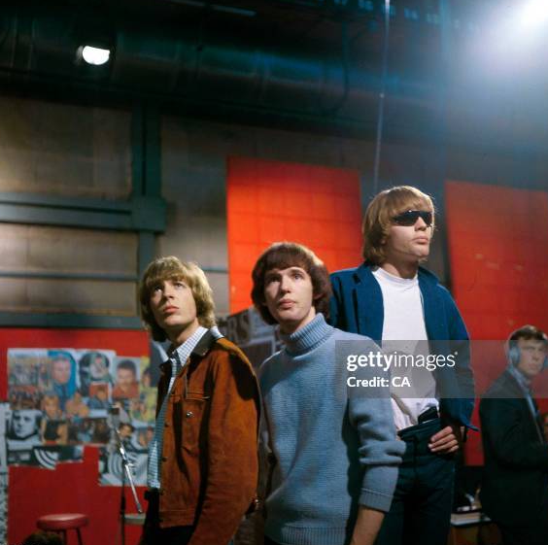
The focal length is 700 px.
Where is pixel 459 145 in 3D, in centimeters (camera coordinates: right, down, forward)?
(72, -50, 272)

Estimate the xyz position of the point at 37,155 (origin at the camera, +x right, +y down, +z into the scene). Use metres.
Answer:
(-1.36, -0.67, 4.06)

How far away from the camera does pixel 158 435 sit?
5.31 ft

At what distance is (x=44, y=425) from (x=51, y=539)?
1785 millimetres

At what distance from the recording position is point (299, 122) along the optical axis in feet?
14.6

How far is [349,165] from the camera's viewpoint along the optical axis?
12.3ft

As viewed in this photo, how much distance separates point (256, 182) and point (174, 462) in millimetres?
2558

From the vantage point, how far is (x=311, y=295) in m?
1.50

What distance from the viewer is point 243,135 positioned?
4.46m

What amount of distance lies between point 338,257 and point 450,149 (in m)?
0.80

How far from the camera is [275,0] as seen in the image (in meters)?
3.53

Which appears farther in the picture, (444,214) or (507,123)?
(507,123)

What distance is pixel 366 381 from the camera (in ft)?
4.50

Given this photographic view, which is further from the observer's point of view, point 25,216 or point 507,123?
point 25,216

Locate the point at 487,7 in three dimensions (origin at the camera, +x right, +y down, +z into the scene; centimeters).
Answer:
(79, -98, 258)

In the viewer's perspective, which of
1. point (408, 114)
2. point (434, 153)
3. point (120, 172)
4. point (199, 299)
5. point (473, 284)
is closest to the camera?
point (199, 299)

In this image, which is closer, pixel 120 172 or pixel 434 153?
pixel 434 153

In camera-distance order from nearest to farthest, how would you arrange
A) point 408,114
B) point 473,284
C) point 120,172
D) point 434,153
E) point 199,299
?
point 199,299 → point 473,284 → point 434,153 → point 408,114 → point 120,172

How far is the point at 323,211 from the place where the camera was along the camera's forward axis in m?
3.19

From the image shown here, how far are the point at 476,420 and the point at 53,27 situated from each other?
2886 millimetres

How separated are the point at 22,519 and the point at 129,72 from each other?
7.91ft

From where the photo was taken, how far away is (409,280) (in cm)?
154

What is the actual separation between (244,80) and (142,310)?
245cm
